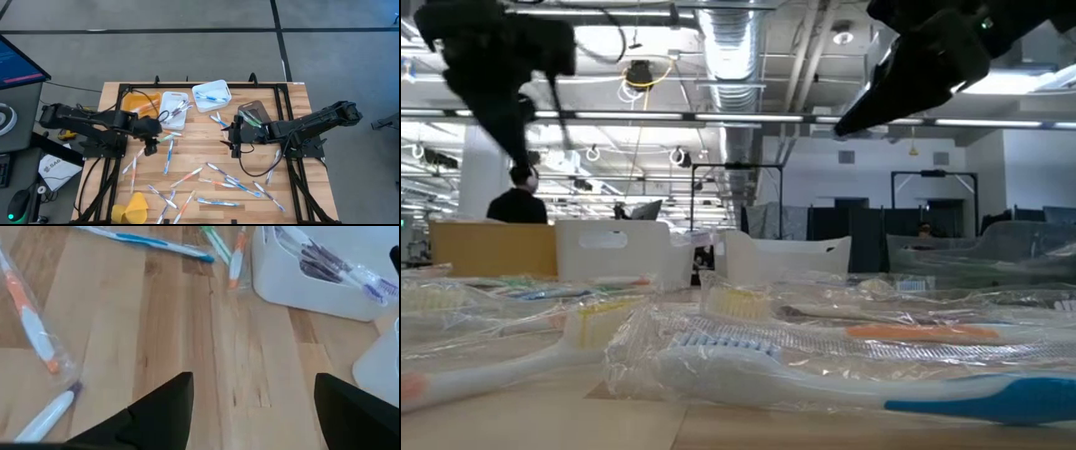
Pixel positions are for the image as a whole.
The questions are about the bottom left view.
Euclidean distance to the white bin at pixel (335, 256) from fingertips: 306 millimeters
